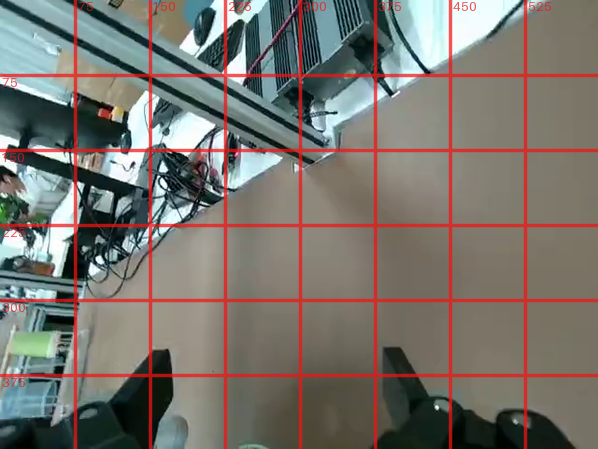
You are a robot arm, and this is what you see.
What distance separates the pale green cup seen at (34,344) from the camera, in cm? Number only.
99.5
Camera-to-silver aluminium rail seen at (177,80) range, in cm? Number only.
33.7
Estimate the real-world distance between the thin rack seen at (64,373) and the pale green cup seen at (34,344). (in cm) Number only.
15.4
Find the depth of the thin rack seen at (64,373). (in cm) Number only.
108.9
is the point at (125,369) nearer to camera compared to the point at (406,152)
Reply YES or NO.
NO
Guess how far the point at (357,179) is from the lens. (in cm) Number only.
43.5
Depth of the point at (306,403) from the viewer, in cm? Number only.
39.9
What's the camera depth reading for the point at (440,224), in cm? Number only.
34.0
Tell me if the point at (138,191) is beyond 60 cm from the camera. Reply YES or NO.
YES
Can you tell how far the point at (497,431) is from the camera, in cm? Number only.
9.3
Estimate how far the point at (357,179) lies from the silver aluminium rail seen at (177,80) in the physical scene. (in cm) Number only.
22.3
